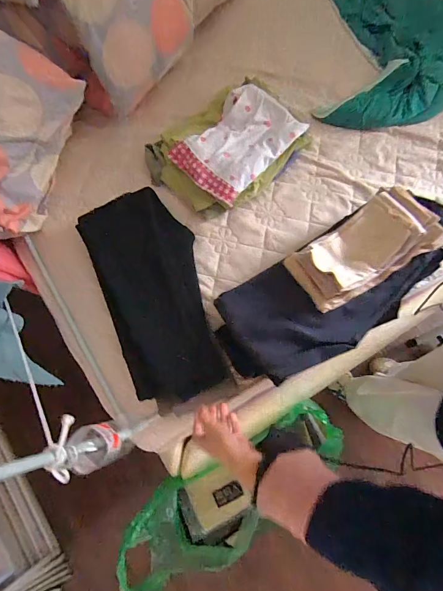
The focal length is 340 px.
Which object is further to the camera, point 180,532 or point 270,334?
point 180,532

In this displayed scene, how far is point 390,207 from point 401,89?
14.39 inches

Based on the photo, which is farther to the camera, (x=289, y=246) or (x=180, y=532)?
(x=180, y=532)

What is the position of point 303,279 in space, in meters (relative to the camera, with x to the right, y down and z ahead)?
(0.158, -0.029, 0.646)

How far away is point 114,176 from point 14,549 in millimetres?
1137

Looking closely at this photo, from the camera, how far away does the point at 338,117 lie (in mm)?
792

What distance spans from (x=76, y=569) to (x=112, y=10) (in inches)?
62.70

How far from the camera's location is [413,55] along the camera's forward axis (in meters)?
0.81

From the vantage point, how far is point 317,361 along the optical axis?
0.62m

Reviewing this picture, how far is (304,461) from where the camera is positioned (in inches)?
16.20

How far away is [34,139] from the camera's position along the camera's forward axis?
0.72 m

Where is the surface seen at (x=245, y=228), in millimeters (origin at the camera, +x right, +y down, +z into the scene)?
(55, -145, 760)

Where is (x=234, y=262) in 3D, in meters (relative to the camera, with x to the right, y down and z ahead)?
(0.032, -0.071, 0.752)

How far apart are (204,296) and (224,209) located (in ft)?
0.65

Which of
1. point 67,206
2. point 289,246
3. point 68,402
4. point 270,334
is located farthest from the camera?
point 67,206

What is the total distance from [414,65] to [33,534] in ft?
5.62

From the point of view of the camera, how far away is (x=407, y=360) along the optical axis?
1.15 meters

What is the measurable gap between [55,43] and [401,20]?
82.1 cm

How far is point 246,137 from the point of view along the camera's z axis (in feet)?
2.54

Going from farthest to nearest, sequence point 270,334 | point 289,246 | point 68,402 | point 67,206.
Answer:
point 67,206 > point 289,246 > point 68,402 > point 270,334

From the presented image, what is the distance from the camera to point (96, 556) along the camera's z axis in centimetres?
122.6

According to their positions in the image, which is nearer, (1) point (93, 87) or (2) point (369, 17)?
(1) point (93, 87)

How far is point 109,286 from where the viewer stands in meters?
0.71
